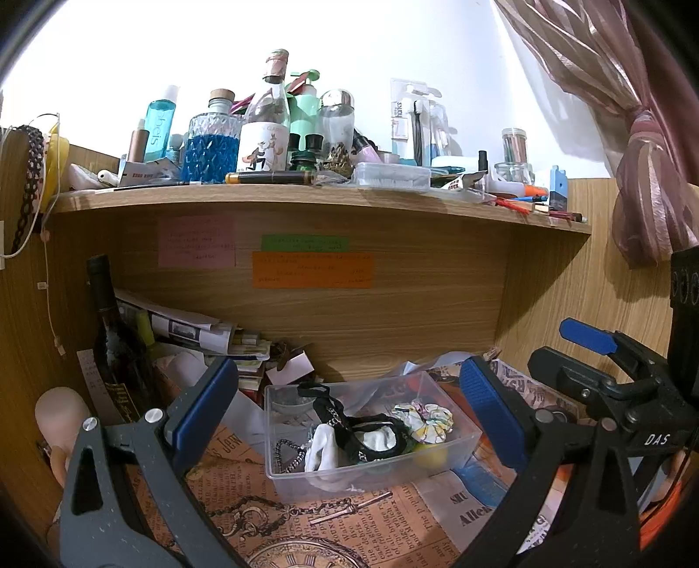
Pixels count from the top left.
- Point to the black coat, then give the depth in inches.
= not in this picture
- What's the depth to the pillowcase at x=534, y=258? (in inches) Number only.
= pillowcase not visible
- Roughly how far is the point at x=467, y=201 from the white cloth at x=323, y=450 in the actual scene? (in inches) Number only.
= 11.5
